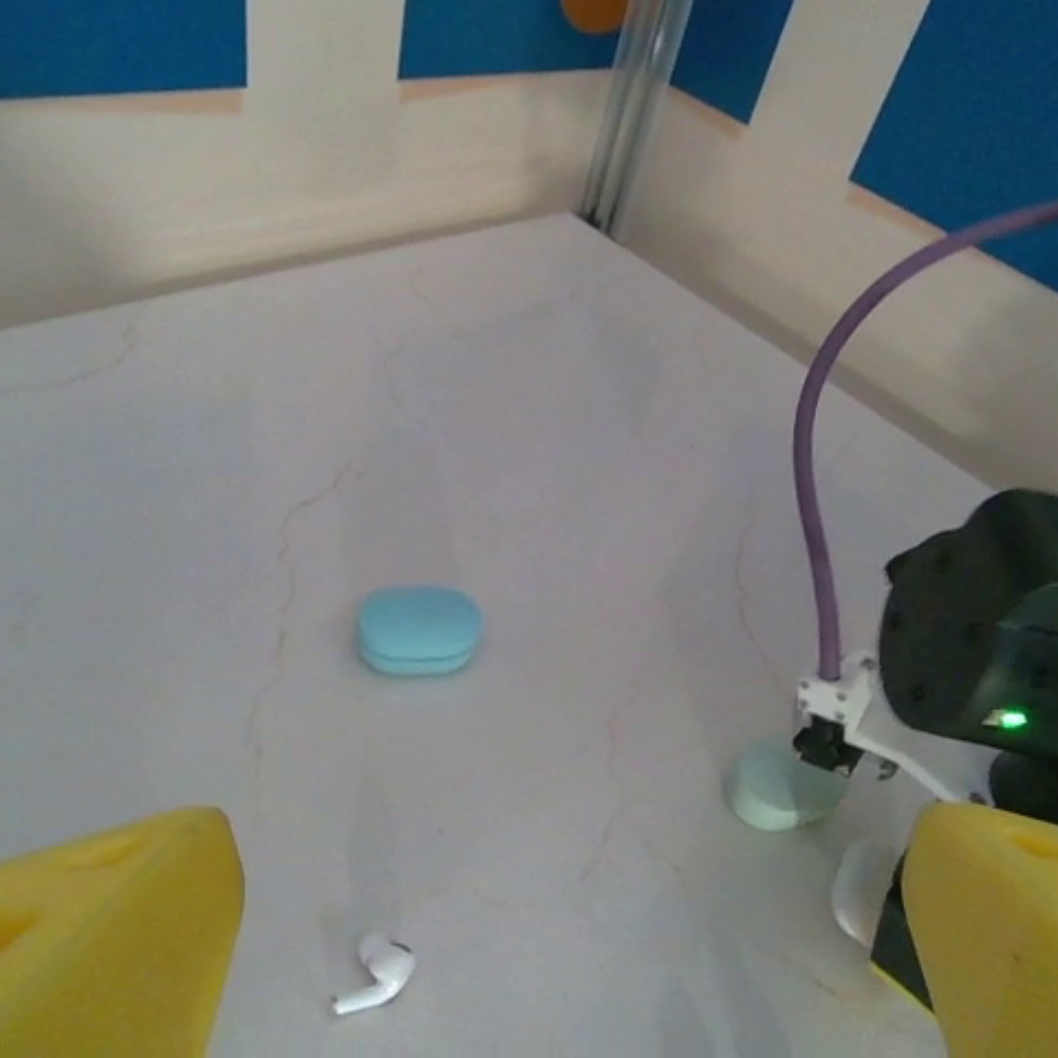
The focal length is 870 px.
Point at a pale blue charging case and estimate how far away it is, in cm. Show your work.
Location: (417, 629)
Edge pixels: (358, 630), (481, 630)
Size in pixels = 481 - 358 = 123 px
Physical size ≈ 5.9 cm
Depth = focal length · physical size / size in pixels = 870 · 5.9 / 123 = 41.7 cm
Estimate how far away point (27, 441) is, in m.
0.474
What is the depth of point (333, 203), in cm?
68.7
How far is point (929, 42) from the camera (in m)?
0.656
